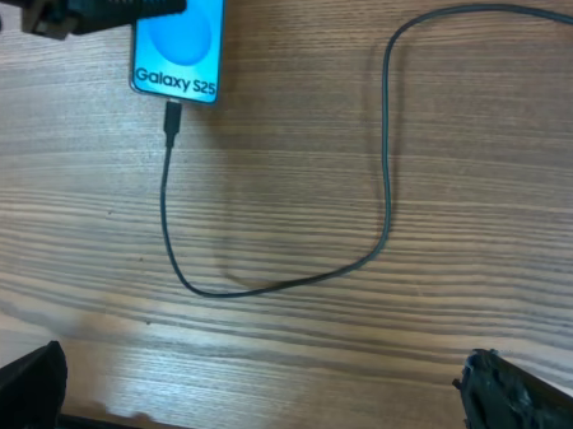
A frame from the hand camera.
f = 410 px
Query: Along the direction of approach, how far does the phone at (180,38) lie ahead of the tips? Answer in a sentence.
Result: Along where the gripper points, the separation between its tips and the phone at (180,38) is 10.4 in.
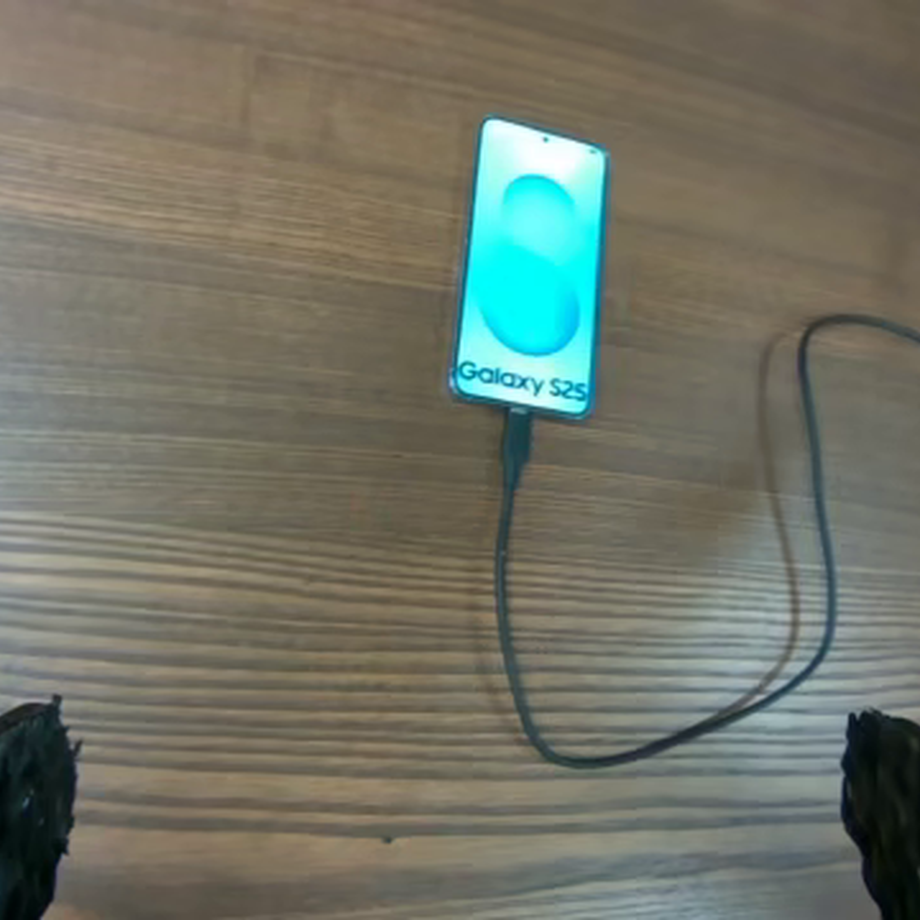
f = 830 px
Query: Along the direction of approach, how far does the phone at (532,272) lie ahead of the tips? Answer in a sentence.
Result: Along where the gripper points, the separation between its tips and the phone at (532,272) is 12.9 in.
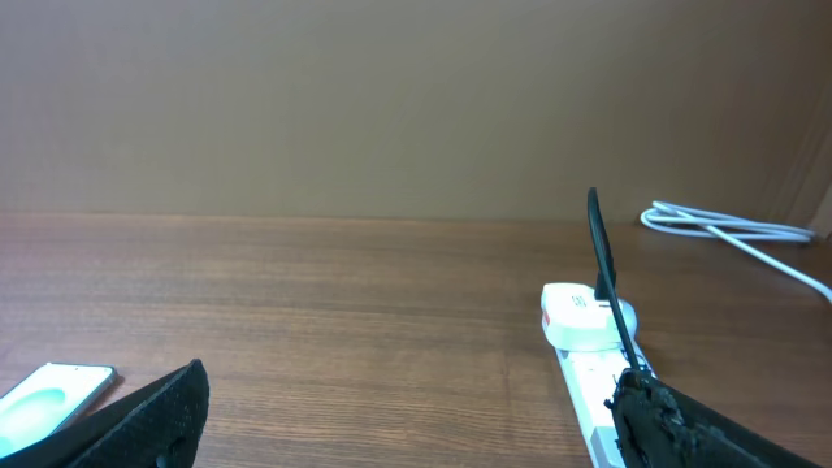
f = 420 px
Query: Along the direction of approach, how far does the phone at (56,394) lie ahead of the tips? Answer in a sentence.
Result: Along where the gripper points, the separation between its tips and the phone at (56,394) is 6.5 in.
